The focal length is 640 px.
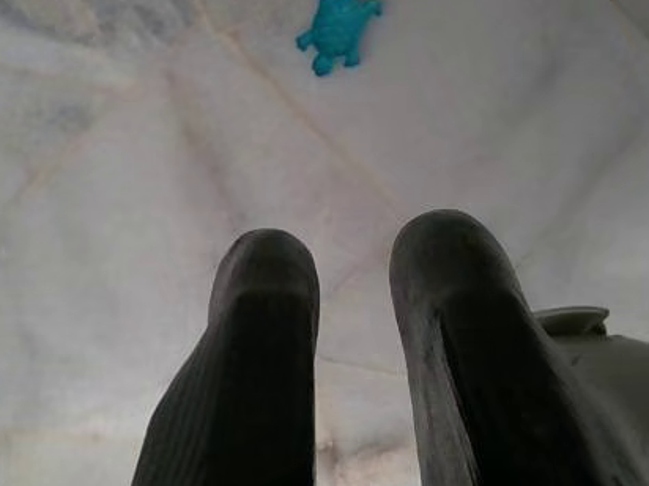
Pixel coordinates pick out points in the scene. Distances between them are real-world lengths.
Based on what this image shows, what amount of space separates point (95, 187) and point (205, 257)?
14.4 cm

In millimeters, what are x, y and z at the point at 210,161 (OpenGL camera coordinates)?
(-120, 86, -671)

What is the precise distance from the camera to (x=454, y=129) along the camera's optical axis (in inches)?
25.30

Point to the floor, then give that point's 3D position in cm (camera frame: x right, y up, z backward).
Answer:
(25, 134), at (-32.8, 11.9, -69.5)

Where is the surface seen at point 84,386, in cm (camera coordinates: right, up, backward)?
(-26.3, -15.7, -70.1)

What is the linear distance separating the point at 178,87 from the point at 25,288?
0.280 metres

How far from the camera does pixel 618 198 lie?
24.96 inches

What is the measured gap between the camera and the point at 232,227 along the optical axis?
672 millimetres

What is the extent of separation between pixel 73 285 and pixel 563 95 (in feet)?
1.799

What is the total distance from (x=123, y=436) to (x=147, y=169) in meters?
0.292

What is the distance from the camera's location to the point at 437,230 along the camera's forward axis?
0.303 feet

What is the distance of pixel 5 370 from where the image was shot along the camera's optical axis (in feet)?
2.330

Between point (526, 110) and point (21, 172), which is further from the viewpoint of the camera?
point (21, 172)

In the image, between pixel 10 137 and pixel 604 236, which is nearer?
pixel 604 236

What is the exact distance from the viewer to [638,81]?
62.8 cm

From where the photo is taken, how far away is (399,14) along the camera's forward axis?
2.109 feet

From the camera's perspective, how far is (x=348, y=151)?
65.3 cm

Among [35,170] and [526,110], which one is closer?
[526,110]
